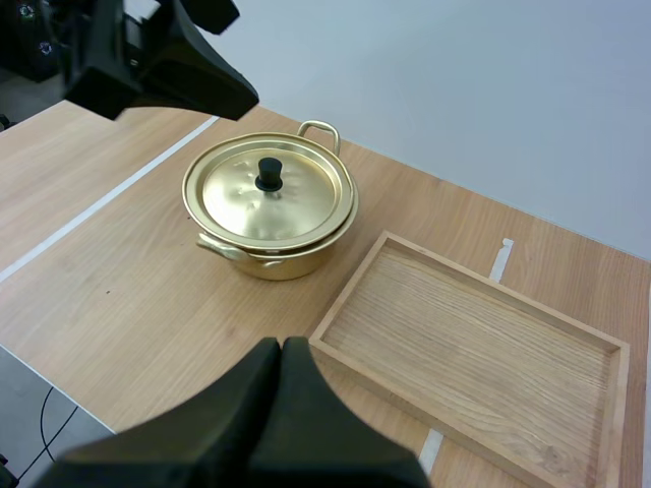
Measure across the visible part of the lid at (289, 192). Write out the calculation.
True size ≈ 16.8 cm
Edges: (183, 192), (353, 192)
Size in pixels = 353 - 183 = 170 px
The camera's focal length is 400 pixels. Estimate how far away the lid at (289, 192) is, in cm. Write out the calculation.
Distance from the camera = focal length · true size / size in pixels = 400 · 16.8 / 170 = 39.5 cm
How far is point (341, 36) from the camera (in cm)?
46.5
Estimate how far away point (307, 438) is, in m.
0.058
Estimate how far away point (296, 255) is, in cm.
35.5
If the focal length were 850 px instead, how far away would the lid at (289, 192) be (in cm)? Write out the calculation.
Distance from the camera = focal length · true size / size in pixels = 850 · 16.8 / 170 = 84.0 cm
